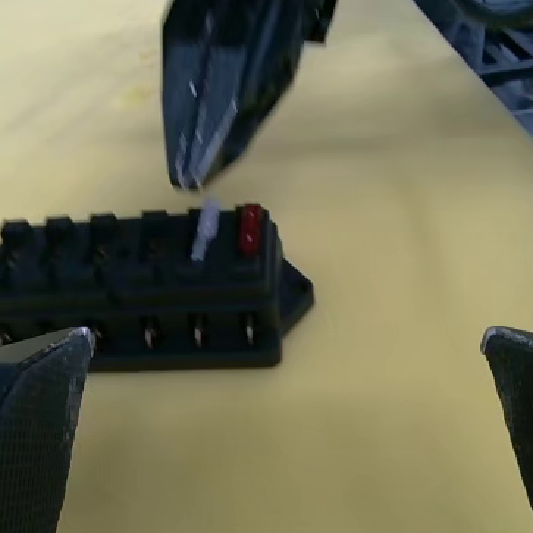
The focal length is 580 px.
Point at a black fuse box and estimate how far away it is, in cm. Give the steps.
Position in the image: (163, 310)
Edge pixels: (141, 215), (147, 368)
Size in pixels = √((147 − 141)² + (368 − 215)²) = 153 px
Real size ≈ 4.5 cm
Depth = focal length × real size / size in pixels = 580 × 4.5 / 153 = 17.1 cm
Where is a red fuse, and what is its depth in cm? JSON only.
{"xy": [251, 218], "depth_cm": 16.1}
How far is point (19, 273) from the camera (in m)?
0.167
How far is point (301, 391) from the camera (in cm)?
15.7
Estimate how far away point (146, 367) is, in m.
0.169
